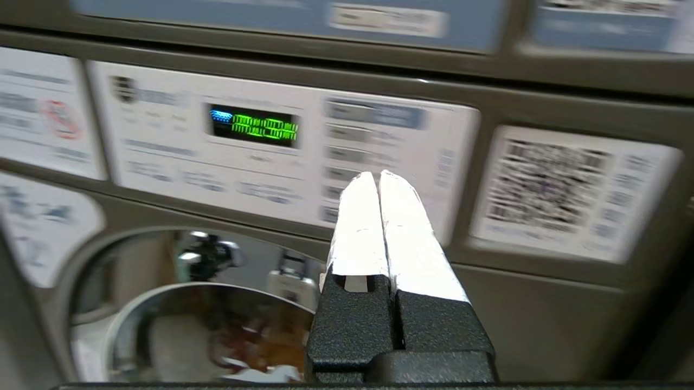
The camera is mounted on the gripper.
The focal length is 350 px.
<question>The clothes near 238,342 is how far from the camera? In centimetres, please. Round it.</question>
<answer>38 centimetres</answer>
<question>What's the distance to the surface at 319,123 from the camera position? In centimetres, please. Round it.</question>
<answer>24 centimetres</answer>
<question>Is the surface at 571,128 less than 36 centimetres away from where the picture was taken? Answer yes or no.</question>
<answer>yes</answer>
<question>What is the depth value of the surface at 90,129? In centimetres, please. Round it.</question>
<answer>30 centimetres</answer>
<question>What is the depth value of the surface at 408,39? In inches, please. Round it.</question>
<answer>8 inches</answer>
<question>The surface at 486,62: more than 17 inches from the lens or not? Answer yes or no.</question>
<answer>no</answer>
